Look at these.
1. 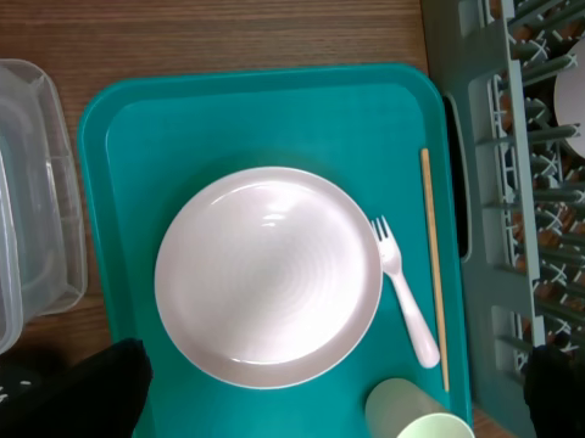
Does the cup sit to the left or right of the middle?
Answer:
Right
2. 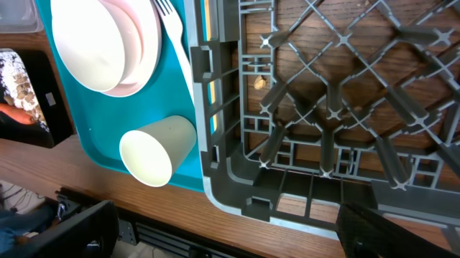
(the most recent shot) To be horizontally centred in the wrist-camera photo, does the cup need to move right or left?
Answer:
Right
